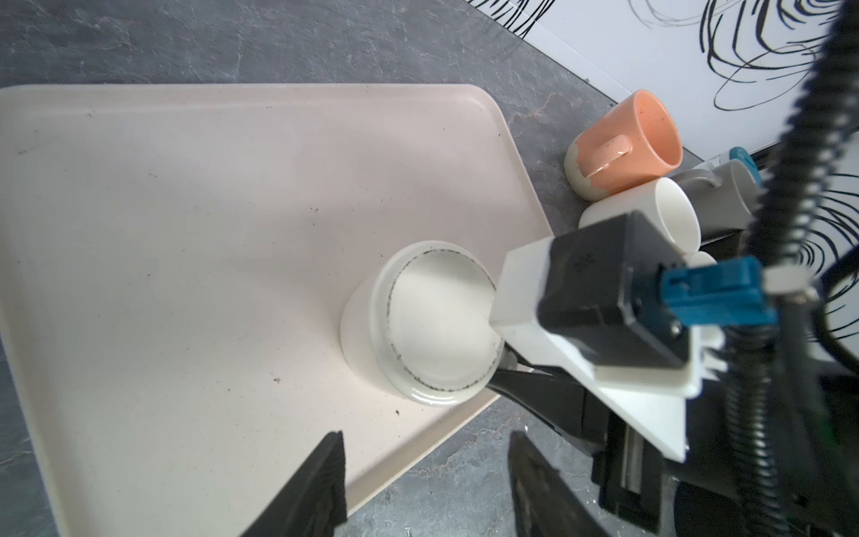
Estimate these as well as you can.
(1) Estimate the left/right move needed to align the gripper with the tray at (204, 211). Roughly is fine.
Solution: left by 14 centimeters
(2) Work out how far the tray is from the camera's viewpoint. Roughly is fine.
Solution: 19 centimeters
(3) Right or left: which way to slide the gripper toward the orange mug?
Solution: right
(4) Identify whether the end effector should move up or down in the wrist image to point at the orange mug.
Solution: up
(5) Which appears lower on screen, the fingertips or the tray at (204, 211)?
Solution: the fingertips
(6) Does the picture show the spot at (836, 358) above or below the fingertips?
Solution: above
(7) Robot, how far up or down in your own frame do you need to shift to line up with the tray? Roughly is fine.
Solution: up by 4 centimeters
